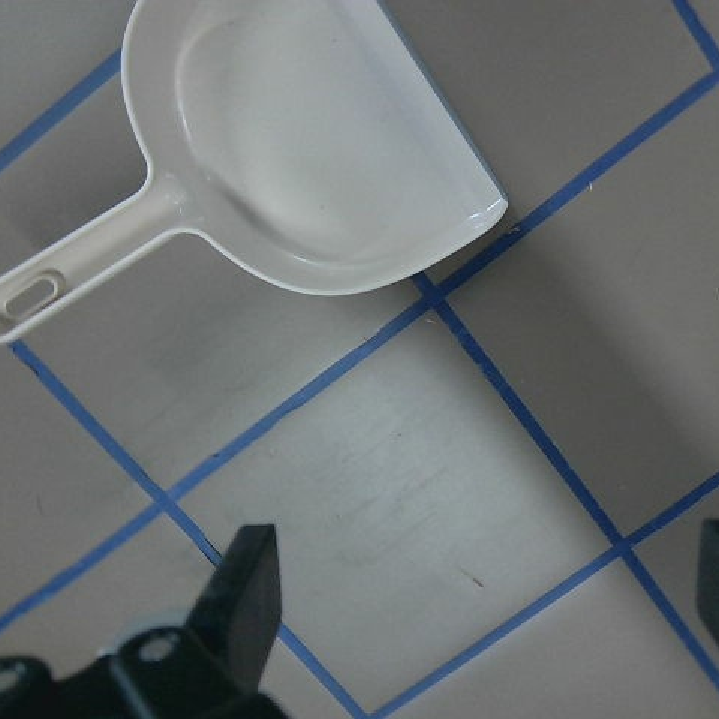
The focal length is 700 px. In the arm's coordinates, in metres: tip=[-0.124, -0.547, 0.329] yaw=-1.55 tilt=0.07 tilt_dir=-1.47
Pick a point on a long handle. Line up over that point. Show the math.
Long handle: at (54, 277)
Spot straight below the gripper: (432, 320)
Gap right in the picture ≈ -0.209 m
Gap up in the picture ≈ 0.041 m
Picture right, in the arm's axes = (cos(yaw), sin(yaw)) = (cos(-1.55), sin(-1.55)) = (0.021, -1.000)
Picture up, in the arm's axes = (-sin(yaw), cos(yaw)) = (1.000, 0.021)
Move = gap right × picture right + gap up × picture up = -0.209 × (0.021, -1.000) + 0.041 × (1.000, 0.021) = (0.037, 0.210) m
Goal = tip + move = (-0.124, -0.547) + (0.037, 0.210) = (-0.087, -0.337) m
Length of the move = √(0.037² + 0.210²) = 0.213 m
Already lined up (within 0.02 m)? 0.213 ≥ 0.02, so no
